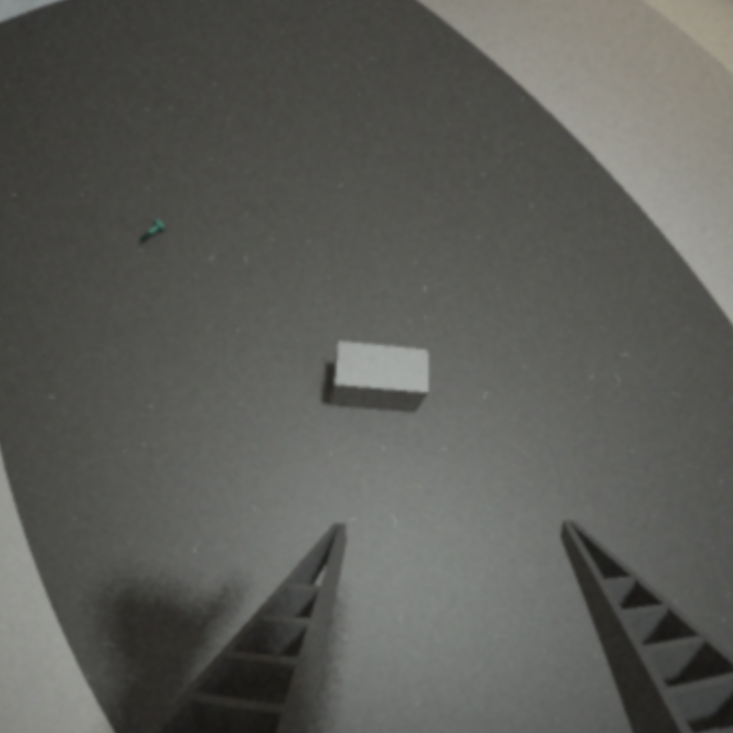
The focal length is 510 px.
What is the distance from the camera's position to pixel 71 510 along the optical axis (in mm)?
308

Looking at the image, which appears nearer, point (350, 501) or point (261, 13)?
point (350, 501)

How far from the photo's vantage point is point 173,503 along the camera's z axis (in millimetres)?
323

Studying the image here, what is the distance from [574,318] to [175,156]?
16.37 inches

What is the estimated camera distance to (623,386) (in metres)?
0.418

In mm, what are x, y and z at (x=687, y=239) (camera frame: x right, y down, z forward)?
(1323, -540, 1806)

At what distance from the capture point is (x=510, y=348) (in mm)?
417

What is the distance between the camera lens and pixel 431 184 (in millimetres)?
490

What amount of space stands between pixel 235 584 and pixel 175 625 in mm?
49

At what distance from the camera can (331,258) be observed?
430mm

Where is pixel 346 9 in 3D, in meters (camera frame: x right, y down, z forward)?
(-0.041, -0.539, 0.650)

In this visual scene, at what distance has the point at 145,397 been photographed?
0.353m

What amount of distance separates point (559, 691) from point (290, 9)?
866 mm

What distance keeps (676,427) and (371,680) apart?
1.114 feet

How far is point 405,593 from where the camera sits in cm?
31.9

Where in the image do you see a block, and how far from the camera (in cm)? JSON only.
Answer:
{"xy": [380, 378], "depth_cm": 34.4}
